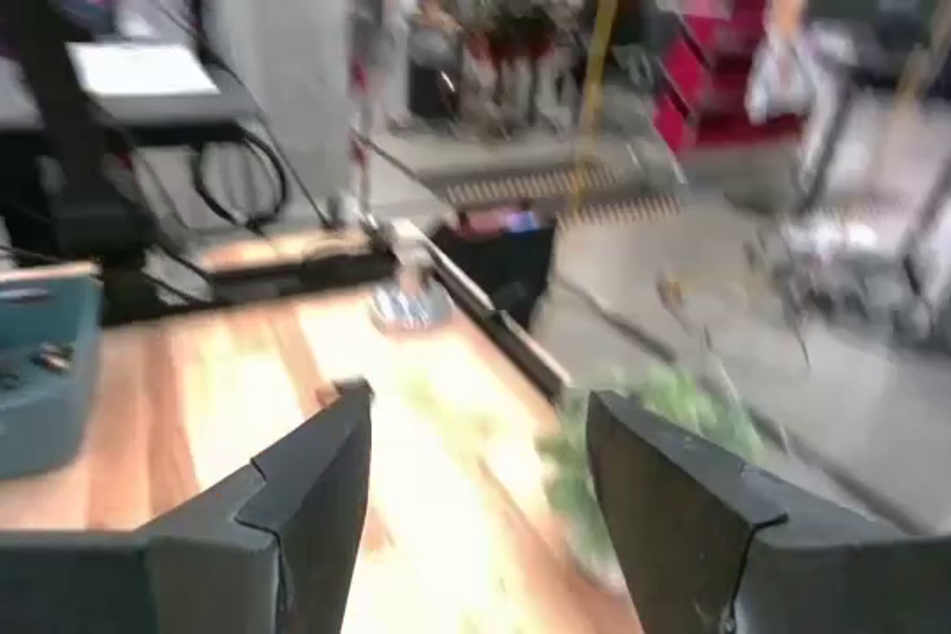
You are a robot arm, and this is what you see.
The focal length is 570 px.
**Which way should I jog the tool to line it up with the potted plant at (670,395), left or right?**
right

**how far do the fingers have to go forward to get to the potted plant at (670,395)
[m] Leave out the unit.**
0.214

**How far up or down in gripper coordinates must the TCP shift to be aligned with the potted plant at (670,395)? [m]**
0.110 down

